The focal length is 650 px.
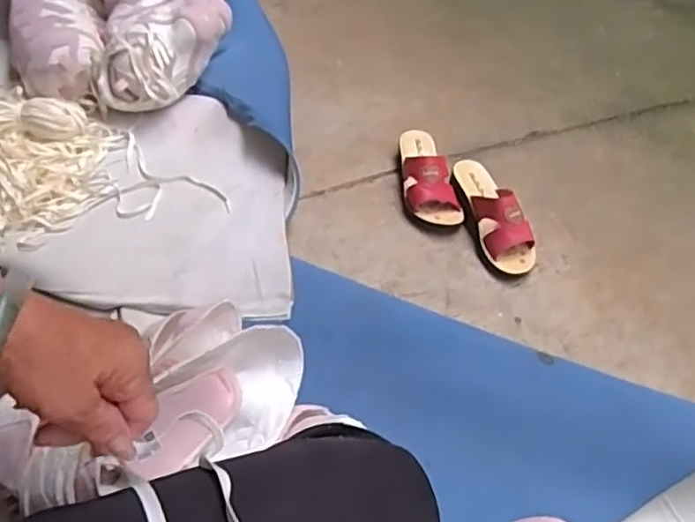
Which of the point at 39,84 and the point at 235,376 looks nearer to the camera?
the point at 235,376

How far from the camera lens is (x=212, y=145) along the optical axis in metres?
1.09

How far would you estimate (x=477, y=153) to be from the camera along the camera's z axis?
1167mm

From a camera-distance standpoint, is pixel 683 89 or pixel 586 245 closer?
pixel 586 245

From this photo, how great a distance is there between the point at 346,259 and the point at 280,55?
48.4 cm

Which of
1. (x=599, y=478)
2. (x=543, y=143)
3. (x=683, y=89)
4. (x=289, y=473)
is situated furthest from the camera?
(x=683, y=89)

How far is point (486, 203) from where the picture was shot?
100.9cm

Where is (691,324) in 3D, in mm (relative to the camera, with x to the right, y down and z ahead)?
(518, 96, 974)

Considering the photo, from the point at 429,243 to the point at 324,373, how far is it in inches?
11.43

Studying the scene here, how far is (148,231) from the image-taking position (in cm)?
98.5

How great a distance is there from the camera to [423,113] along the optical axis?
4.069ft

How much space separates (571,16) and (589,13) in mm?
50

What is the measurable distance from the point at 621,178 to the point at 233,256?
2.333 ft

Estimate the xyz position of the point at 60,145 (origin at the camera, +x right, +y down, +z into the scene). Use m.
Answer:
(-0.469, -0.189, 1.057)

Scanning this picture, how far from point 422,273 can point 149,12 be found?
26.22 inches

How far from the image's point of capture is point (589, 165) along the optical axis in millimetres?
1182

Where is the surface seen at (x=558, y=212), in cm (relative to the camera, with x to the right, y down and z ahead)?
(35.5, -8.1, 108.8)

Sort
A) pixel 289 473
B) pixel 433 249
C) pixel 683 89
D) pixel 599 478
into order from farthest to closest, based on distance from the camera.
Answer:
1. pixel 683 89
2. pixel 433 249
3. pixel 599 478
4. pixel 289 473

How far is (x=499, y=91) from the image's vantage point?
1.29m

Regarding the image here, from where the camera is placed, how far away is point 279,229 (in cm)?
96.7

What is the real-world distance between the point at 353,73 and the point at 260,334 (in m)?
0.90

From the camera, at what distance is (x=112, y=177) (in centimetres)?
103.1

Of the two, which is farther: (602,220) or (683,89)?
(683,89)
